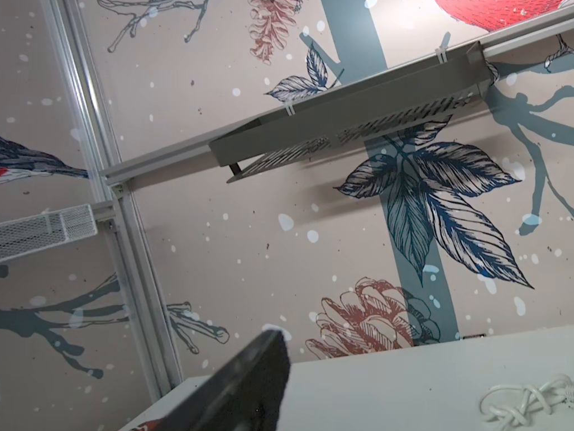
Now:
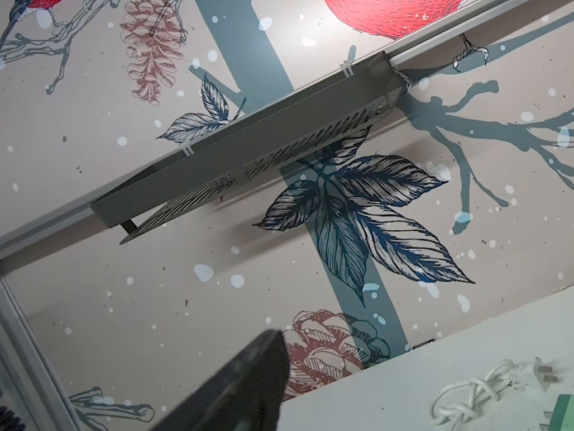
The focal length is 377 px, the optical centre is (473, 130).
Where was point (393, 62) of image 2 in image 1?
[486, 53]
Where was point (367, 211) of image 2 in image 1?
[437, 195]
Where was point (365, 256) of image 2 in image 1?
[430, 238]
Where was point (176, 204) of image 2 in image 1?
[274, 157]
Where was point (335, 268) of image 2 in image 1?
[401, 244]
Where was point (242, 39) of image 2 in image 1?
[348, 14]
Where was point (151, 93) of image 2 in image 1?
[265, 53]
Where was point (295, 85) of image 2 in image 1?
[389, 63]
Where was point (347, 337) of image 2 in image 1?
[402, 311]
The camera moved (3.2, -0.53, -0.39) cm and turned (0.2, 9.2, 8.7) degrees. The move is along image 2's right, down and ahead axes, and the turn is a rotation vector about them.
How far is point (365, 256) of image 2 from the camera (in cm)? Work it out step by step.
In image 1: (430, 238)
Lens distortion: small, but non-square pixels can throw off triangulation
Depth: about 63.5 cm
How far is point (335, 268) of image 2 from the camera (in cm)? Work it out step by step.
In image 1: (401, 244)
Lens distortion: small, but non-square pixels can throw off triangulation
Depth: about 64.0 cm
